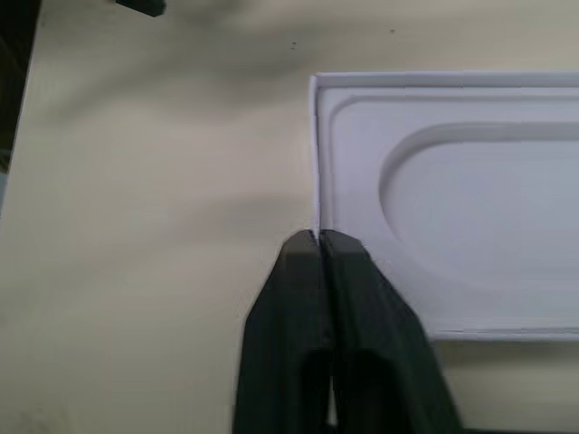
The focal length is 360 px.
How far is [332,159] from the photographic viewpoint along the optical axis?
0.11 meters

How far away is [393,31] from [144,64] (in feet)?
0.36

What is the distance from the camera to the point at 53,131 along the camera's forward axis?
0.474 ft

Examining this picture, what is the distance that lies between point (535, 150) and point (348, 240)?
0.08 meters

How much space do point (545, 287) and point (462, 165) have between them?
0.04m

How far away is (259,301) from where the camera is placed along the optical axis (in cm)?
6.8

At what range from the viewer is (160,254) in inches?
4.64

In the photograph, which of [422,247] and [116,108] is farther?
[116,108]

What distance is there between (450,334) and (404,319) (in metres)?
0.03

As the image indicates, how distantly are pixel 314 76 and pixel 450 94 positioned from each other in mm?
49

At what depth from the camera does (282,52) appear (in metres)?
0.15

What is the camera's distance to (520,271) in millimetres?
95

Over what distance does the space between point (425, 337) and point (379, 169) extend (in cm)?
6.1

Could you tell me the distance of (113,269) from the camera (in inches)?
4.61

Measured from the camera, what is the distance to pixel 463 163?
11.5 cm

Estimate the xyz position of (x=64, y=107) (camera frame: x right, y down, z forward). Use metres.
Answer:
(-0.093, -0.046, 0.149)

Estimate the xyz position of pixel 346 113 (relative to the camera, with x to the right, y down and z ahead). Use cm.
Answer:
(2.1, -3.6, 12.3)

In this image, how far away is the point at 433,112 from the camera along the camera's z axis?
121 mm

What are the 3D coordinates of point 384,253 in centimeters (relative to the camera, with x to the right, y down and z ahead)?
(2.8, 1.0, 10.0)

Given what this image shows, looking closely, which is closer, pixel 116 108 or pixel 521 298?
pixel 521 298
